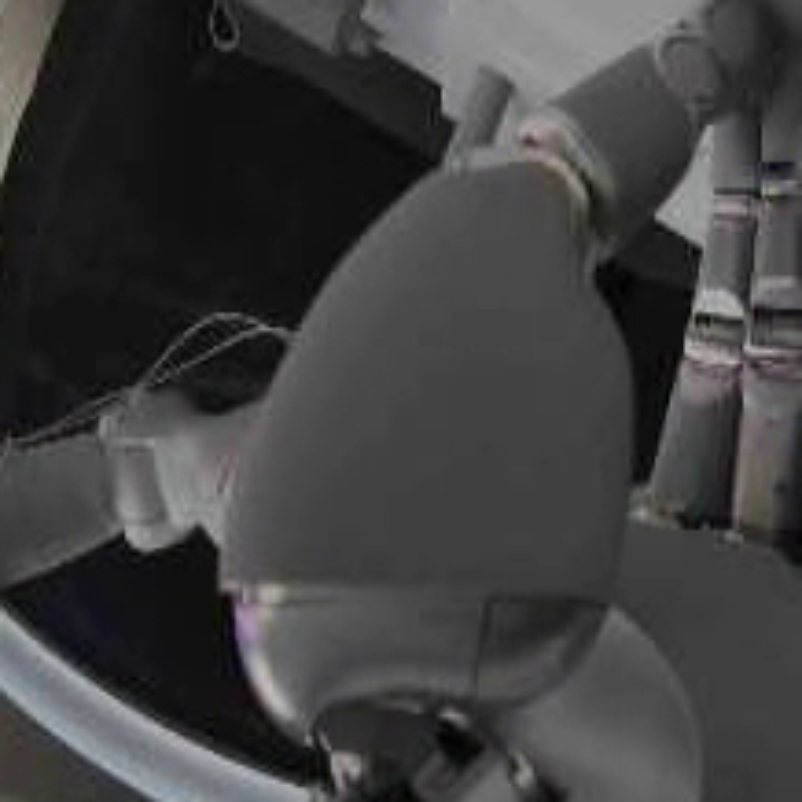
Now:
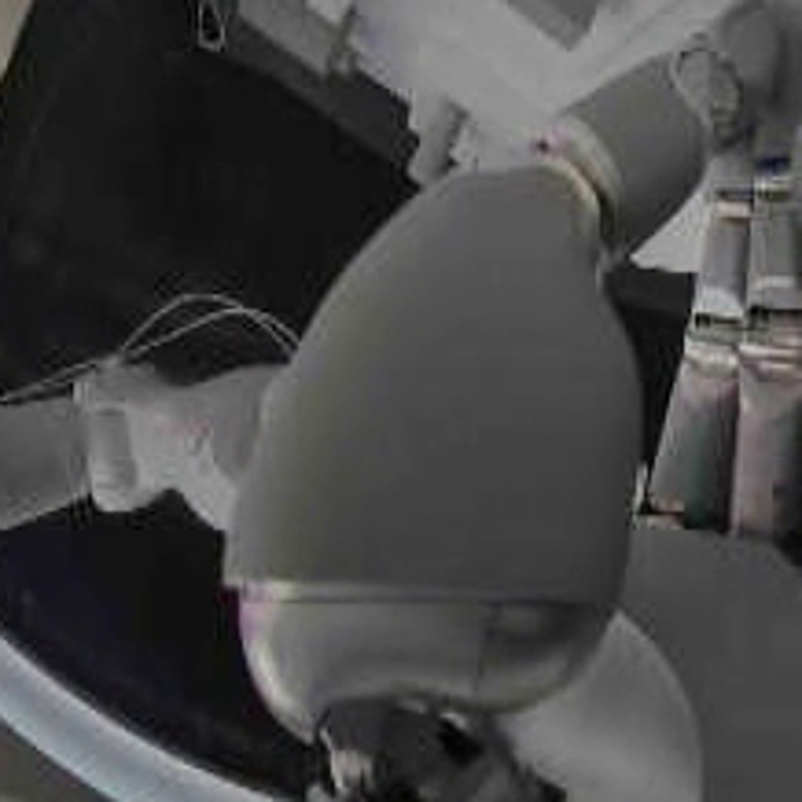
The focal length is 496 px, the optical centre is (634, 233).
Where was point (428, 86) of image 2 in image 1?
[461, 54]
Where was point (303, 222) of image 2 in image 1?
[340, 222]
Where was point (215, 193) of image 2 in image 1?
[248, 200]
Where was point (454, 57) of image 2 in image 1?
[492, 10]
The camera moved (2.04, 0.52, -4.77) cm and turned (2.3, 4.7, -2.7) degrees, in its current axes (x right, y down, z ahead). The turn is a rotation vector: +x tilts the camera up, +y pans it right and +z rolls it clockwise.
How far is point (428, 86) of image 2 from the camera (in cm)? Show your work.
Match in image 1: (461, 54)
Lens distortion: too large to triangulate
Depth ≈ 22.4 cm
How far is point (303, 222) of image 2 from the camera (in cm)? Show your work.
Match in image 1: (340, 222)
Lens distortion: too large to triangulate
Depth ≈ 99.3 cm
